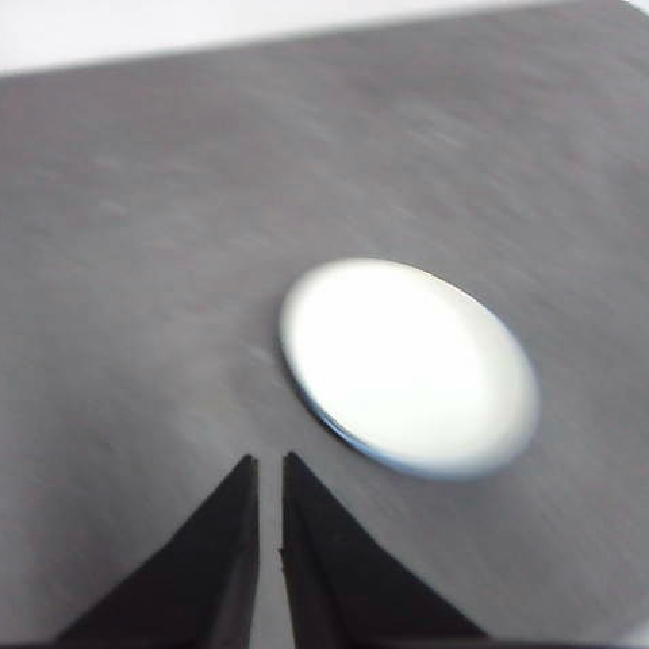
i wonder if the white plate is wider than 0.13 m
yes

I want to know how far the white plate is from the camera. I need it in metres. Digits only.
0.538

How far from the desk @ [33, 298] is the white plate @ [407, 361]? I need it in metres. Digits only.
0.339

